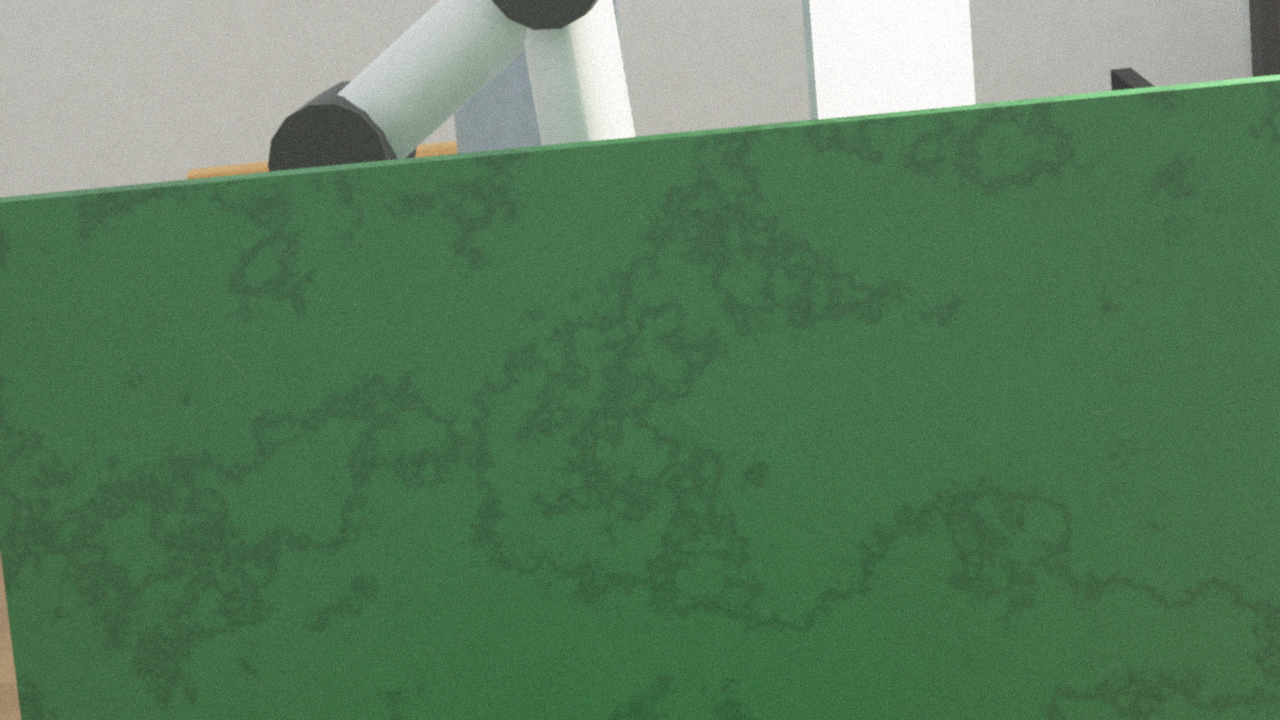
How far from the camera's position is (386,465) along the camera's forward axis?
2.881 m

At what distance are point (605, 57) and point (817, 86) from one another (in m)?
0.167

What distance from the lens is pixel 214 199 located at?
9.279 feet

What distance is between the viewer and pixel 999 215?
287.7cm

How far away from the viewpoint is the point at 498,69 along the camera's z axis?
3205 mm

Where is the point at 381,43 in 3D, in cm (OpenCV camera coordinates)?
(-42.5, -52.1, 670.8)

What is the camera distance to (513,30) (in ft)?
10.419

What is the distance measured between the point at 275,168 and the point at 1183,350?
29.83 inches

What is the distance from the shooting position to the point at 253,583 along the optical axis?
2892 millimetres

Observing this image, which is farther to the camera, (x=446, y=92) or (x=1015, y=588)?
(x=446, y=92)

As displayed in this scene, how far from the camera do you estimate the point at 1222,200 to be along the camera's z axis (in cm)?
288.8

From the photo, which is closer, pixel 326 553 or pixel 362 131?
pixel 326 553

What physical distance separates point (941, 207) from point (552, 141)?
429mm

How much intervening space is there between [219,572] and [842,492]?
447 millimetres

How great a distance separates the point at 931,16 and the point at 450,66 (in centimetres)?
40.5

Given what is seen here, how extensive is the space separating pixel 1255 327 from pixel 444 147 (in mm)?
2523

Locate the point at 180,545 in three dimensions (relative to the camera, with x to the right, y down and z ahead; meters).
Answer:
(-0.325, 0.131, 2.882)

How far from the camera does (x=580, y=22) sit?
316.1 cm

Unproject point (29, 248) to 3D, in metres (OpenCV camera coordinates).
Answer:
(-0.423, -0.077, 2.825)

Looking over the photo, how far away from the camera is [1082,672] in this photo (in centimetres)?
295.9
